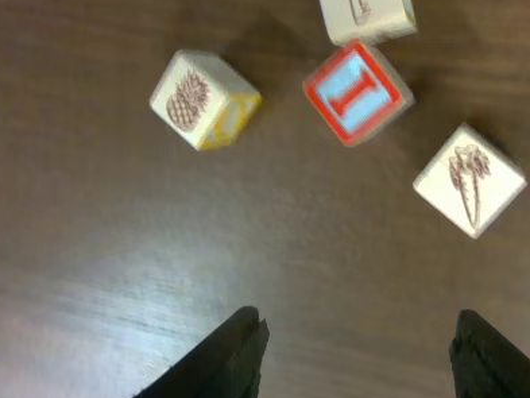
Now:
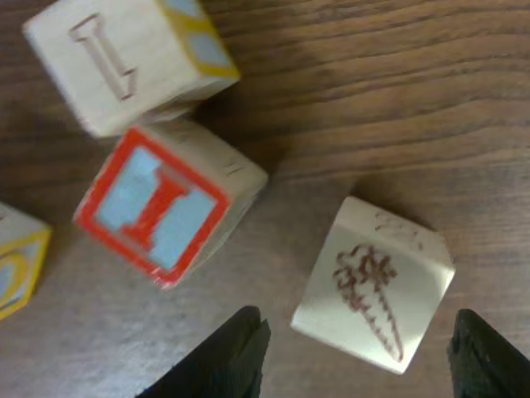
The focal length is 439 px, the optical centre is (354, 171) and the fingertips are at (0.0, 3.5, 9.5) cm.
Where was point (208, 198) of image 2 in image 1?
[387, 96]
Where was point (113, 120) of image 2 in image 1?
[344, 34]
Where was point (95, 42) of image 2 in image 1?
out of view
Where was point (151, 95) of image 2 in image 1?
[373, 26]
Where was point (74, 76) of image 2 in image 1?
[331, 1]
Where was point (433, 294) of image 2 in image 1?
[509, 193]
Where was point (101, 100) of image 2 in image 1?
[343, 20]
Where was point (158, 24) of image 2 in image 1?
out of view
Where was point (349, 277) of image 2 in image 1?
[459, 164]
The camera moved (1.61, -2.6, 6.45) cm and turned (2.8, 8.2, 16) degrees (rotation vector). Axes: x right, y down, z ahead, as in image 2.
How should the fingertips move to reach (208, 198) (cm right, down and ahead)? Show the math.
Same point in image 1: (387, 96)
Lens distortion: small
Corrected for the turn = (387, 96) rotated by (-2.8, -8.2, -16) degrees = (306, 120)
Parallax in x = 306 - 208 = 98 px
Pixels from centre = 306 - 354 = -48 px
Depth = (focal length * move right - pixels from centre * move ahead) / parallax = (439 * 1.61 - (-48) * 6.45) / 98 = (706.79 - (-309.6)) / 98 = 1016.39 / 98 = 10.4 cm
Right of the camera = (x - centre x) * depth / focal length = (208 - 354) * 10.4 / 439 = -3.5 cm
Down from the camera = (y - centre y) * depth / focal length = (198 - 171) * 10.4 / 439 = 0.6 cm
Offset = (right, down, depth) - fingertips = (-3.5, 0.6, 10.4) - (0.0, 3.5, 9.5) = (-3.5, -2.9, 0.9) cm
Would closing now pinch that exact spot? no
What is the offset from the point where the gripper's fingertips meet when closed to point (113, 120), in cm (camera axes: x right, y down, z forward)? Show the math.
Same point in image 1: (344, 34)
Lens distortion: small
Corrected for the turn = (344, 34) rotated by (-2.8, -8.2, -16) degrees = (247, 71)
Parallax in x = 247 - 113 = 134 px
Pixels from centre = 247 - 354 = -107 px
Depth = (focal length * move right - pixels from centre * move ahead) / parallax = (439 * 1.61 - (-107) * 6.45) / 134 = (706.79 - (-690.15)) / 134 = 1396.94 / 134 = 10.4 cm
Right of the camera = (x - centre x) * depth / focal length = (113 - 354) * 10.4 / 439 = -5.7 cm
Down from the camera = (y - centre y) * depth / focal length = (120 - 171) * 10.4 / 439 = -1.2 cm
Offset = (right, down, depth) - fingertips = (-5.7, -1.2, 10.4) - (0.0, 3.5, 9.5) = (-5.7, -4.7, 0.9) cm
Would closing now pinch that exact spot? no
